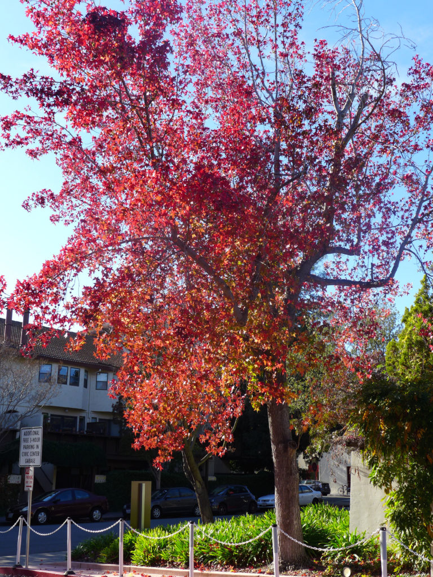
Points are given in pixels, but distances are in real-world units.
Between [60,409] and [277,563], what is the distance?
32316 millimetres

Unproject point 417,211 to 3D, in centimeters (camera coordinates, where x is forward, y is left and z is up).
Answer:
(1234, -408, 156)

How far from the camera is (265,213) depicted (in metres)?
11.1

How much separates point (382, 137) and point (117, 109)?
5.91m

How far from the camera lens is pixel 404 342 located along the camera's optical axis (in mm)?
14008

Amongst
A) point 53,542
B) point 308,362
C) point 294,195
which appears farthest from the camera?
point 53,542

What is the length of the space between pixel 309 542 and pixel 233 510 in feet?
71.9

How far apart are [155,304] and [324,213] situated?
12.0 ft

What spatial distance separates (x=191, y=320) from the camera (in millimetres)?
10266

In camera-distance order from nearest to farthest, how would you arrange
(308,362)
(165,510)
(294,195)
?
(308,362) → (294,195) → (165,510)

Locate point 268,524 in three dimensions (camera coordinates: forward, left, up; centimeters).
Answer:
(1340, -114, -520)

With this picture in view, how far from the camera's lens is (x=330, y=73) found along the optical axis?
40.9 feet

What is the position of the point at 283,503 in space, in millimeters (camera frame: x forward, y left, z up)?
(11008, -1210, -3896)

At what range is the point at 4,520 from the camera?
26844 millimetres

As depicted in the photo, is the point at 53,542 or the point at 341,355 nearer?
the point at 341,355

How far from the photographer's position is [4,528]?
79.9 ft

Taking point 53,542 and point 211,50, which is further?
point 53,542

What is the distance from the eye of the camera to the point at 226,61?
42.6ft

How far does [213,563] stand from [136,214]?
6.96 m

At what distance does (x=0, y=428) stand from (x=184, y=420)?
15.4 m

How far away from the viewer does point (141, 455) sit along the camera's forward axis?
35.9 meters

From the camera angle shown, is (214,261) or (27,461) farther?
(27,461)

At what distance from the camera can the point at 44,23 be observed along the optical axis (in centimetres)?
1023
